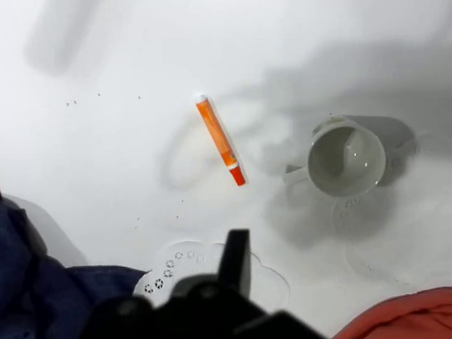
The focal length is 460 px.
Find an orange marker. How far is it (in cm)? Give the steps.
Pixel: (220, 139)
Edge pixels: (200, 99), (242, 185)
Span in pixels = sqrt((242 - 200)^2 + (185 - 99)^2) = 96 px
True span ≈ 12.9 cm
Distance from the camera = focal length * true span / span in pixels = 460 * 12.9 / 96 = 61.8 cm
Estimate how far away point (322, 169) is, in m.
0.588
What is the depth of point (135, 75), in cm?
58.4
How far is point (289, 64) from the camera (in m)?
0.589
